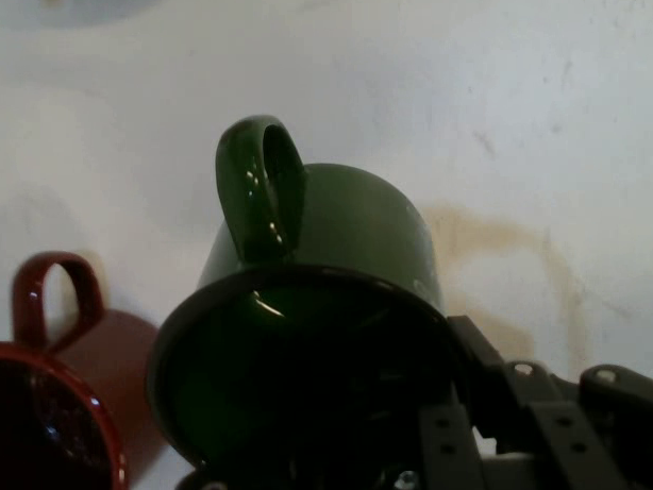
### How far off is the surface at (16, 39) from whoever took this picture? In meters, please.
0.329 meters

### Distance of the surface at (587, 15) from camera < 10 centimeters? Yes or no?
no

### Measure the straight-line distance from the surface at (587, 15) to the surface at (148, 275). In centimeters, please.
24.5 centimeters

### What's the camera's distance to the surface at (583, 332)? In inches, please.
12.1 inches

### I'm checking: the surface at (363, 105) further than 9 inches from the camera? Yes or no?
yes

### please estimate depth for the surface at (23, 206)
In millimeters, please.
339 millimeters

